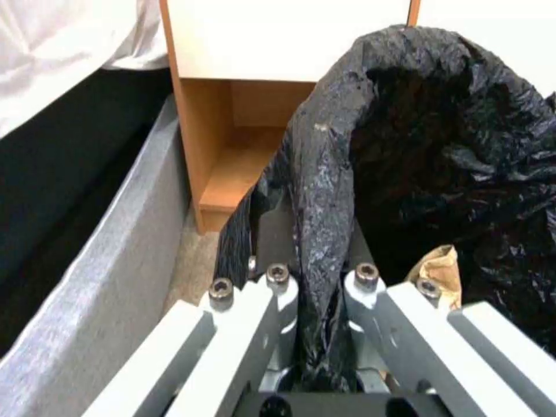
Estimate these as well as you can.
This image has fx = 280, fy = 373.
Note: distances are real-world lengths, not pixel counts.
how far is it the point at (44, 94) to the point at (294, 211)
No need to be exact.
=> 0.29 m
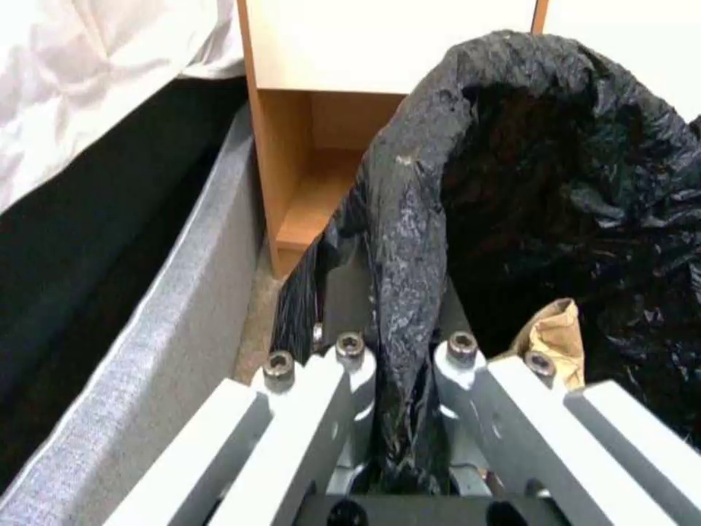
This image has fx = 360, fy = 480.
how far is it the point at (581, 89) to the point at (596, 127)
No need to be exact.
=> 0.02 m
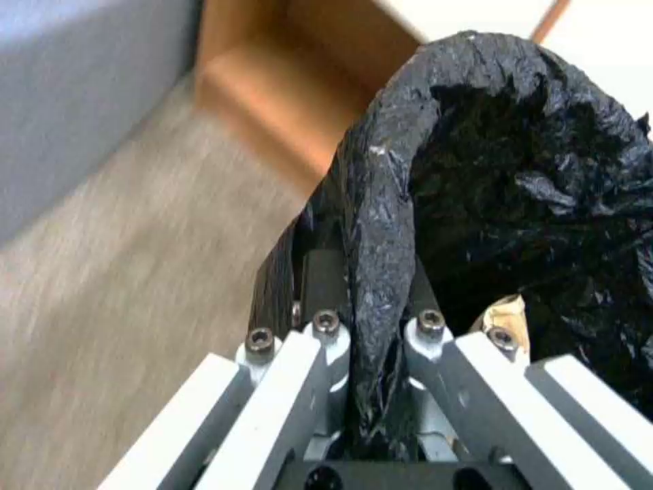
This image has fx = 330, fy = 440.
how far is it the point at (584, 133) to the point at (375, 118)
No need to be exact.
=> 0.12 m
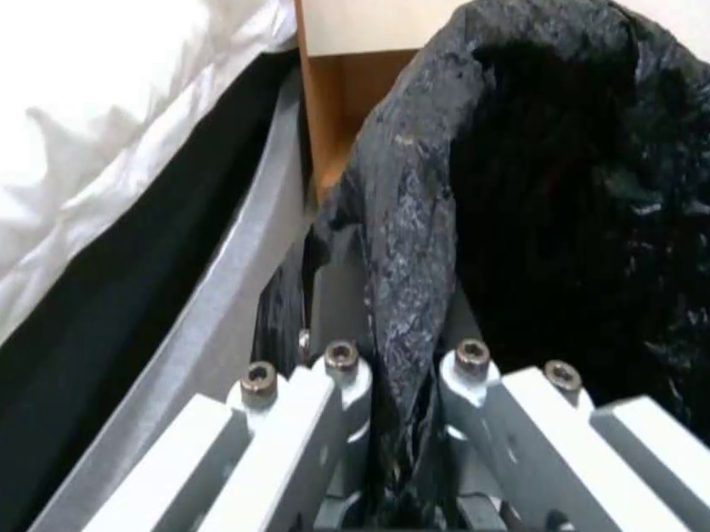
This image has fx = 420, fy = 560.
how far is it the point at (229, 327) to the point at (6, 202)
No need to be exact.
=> 0.29 m
